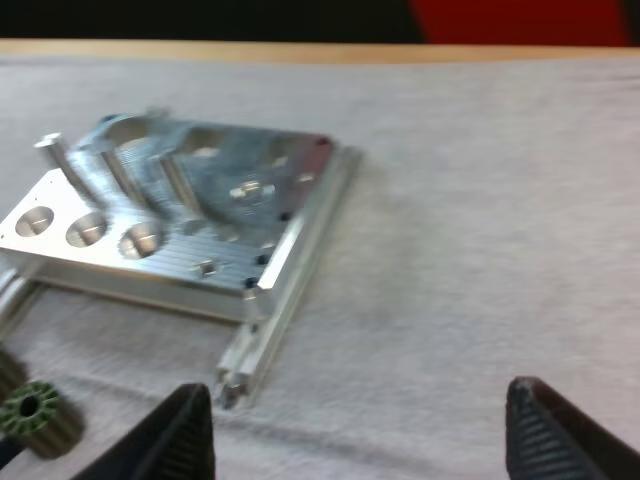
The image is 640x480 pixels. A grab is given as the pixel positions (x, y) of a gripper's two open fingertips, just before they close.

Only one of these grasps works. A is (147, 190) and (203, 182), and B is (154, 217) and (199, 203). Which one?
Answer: A

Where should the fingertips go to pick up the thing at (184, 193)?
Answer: [[141, 196], [210, 170]]

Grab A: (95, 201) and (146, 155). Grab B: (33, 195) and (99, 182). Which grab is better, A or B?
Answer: A

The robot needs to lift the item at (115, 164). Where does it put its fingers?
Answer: [[98, 177], [142, 174]]

